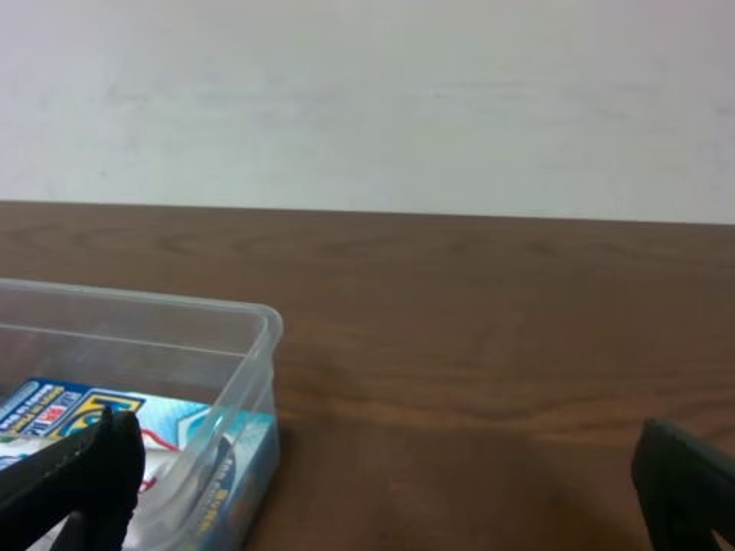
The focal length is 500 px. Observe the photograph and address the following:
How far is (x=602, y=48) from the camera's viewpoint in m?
0.483

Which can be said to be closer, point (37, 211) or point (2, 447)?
point (2, 447)

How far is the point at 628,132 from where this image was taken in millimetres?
517

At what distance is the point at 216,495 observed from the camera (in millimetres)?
239

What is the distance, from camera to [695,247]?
0.512m

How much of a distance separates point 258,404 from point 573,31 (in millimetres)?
459

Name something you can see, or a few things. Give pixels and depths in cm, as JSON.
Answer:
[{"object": "blue box", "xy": [55, 417], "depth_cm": 30.0}]

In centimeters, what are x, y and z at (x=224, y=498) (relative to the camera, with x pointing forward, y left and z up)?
(24.3, 6.9, -10.8)

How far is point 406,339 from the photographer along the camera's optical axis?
1.332 ft

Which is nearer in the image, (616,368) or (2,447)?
(2,447)

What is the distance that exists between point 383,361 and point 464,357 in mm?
63

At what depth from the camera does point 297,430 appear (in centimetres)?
32.8

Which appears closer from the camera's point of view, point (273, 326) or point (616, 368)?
point (273, 326)

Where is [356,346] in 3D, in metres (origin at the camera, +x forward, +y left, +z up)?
(0.400, 0.009, -0.057)

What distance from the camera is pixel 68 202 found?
698mm

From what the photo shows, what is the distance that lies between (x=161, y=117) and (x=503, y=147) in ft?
1.337

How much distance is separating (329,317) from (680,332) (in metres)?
0.292

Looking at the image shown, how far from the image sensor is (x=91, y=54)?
1.917ft
